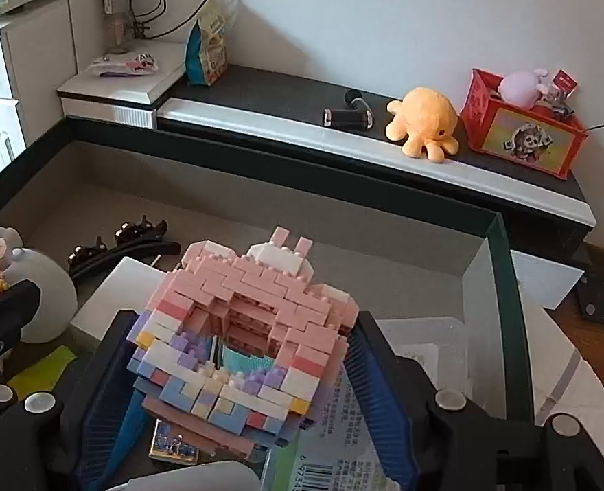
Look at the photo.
<question>the surface at (110, 206) vs the surface at (282, 467), which is further away</question>
<answer>The surface at (110, 206).</answer>
<question>Find the distance between the surface at (398, 108) and the camera. Give it in cm.</question>
<answer>100.9 centimeters.</answer>
<question>For this image, is the surface at (465, 24) less than 200 centimeters away from the camera? Write 1 for yes and 0 for no.</question>
<answer>1</answer>
<question>How far into the scene is the surface at (12, 58), counting from the camera? Give it in cm.</question>
<answer>72.1 centimeters.</answer>
<question>What depth would a depth sensor at the camera report for the surface at (366, 3)? Give it in cm.</question>
<answer>102.0 centimeters.</answer>
<question>How far does the surface at (180, 139) lie from the point of view of this shot? Give it in cm.</question>
<answer>23.3 centimeters.</answer>
<question>What is the direct line distance between the surface at (282, 467) and the surface at (366, 3)? Give it in cm.</question>
<answer>117.4 centimeters.</answer>
